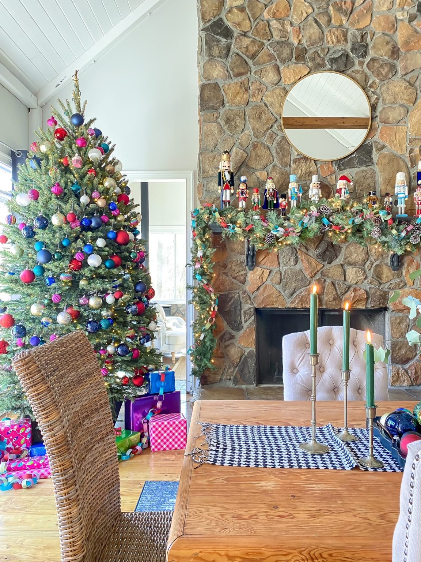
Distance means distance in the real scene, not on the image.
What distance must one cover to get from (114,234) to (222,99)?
1.89 m

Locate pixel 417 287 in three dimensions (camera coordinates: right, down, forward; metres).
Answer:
(1.87, 0.06, 3.65)

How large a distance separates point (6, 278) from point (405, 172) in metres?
3.32

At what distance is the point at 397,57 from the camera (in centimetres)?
361

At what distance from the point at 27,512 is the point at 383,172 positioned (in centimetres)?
362

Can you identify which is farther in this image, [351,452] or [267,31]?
[267,31]

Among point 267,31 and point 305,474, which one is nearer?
point 305,474

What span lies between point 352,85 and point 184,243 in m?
4.49

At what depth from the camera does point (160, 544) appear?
1.06m

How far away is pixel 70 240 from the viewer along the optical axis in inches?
98.6

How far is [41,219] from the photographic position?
7.99 ft

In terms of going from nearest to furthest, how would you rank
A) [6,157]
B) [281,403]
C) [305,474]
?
[305,474] → [281,403] → [6,157]

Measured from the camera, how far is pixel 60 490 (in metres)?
0.88

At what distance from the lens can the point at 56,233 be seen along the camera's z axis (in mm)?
2479

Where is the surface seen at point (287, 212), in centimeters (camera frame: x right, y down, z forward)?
(68, -61, 359)

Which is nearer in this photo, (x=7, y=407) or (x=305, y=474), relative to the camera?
(x=305, y=474)

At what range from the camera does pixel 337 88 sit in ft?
12.0

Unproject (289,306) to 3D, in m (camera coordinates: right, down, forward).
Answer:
(0.72, 0.24, 3.71)

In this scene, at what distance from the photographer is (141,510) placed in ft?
6.59

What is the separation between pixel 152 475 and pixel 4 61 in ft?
10.9

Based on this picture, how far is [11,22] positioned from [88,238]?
1.87 meters

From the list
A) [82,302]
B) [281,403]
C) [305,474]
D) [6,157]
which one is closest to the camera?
[305,474]

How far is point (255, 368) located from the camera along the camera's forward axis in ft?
12.3
